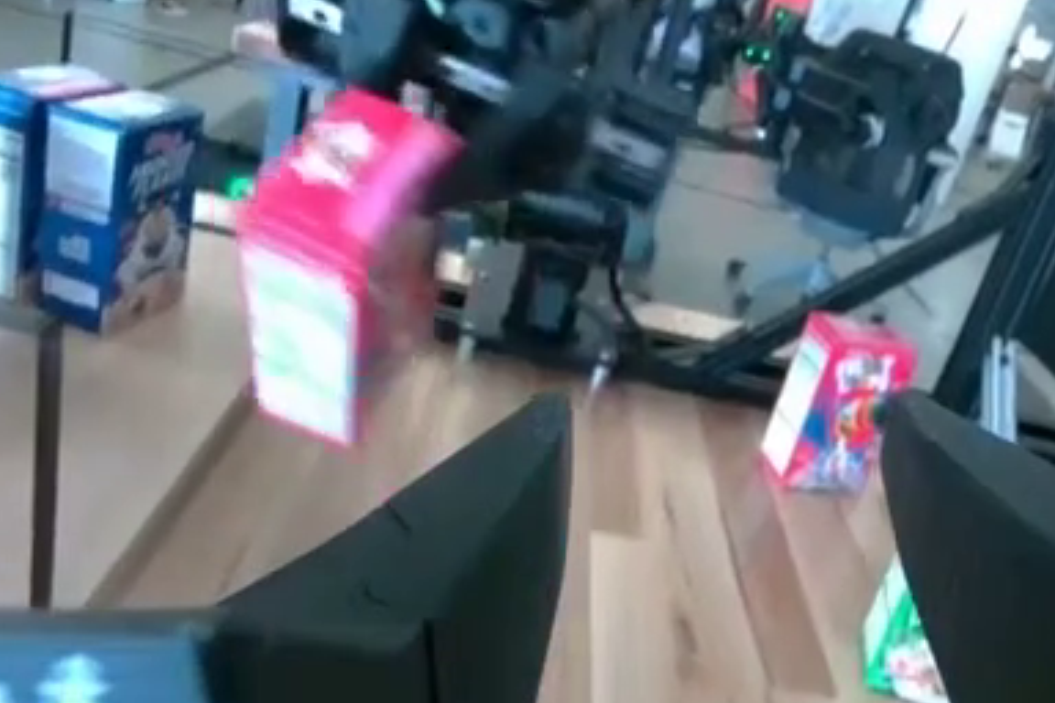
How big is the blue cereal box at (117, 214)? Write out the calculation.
Actual size ≈ 13.4 cm
Endpoints: (109, 332), (127, 91)
Size in pixels = √((127 − 109)² + (332 − 91)²) = 242 px
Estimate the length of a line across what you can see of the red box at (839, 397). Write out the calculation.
Actual size ≈ 12.7 cm
Endpoints: (803, 486), (870, 324)
Size in pixels = √((870 − 803)² + (486 − 324)²) = 175 px
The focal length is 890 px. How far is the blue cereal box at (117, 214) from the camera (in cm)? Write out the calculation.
Depth = focal length × actual size / size in pixels = 890 × 13.4 / 242 = 49.3 cm
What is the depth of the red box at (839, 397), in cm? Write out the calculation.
Depth = focal length × actual size / size in pixels = 890 × 12.7 / 175 = 64.6 cm
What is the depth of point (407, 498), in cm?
7.5
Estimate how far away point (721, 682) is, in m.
0.448
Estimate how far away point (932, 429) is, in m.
0.094
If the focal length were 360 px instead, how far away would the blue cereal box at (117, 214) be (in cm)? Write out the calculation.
Depth = focal length × actual size / size in pixels = 360 × 13.4 / 242 = 19.9 cm
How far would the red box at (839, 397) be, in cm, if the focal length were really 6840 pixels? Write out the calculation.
Depth = focal length × actual size / size in pixels = 6840 × 12.7 / 175 = 496.4 cm
